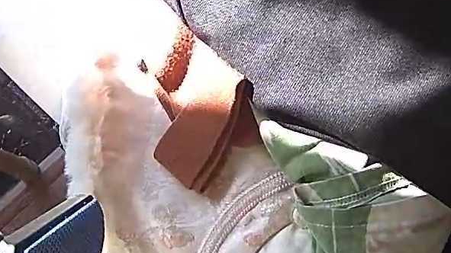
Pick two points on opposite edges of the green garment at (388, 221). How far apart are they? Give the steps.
True span ≈ 9.3 cm
Edges: (312, 237), (449, 210)
Apparent span = √((449 − 312)² + (237 − 210)²) = 140 px
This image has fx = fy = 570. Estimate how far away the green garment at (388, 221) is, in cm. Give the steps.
Depth = focal length × true span ÷ apparent span = 570 × 9.3 ÷ 140 = 37.9 cm
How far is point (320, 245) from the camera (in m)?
0.371
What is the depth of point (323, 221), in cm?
36.3
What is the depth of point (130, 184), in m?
0.394
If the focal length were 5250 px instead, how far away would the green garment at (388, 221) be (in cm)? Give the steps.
Depth = focal length × true span ÷ apparent span = 5250 × 9.3 ÷ 140 = 348.8 cm
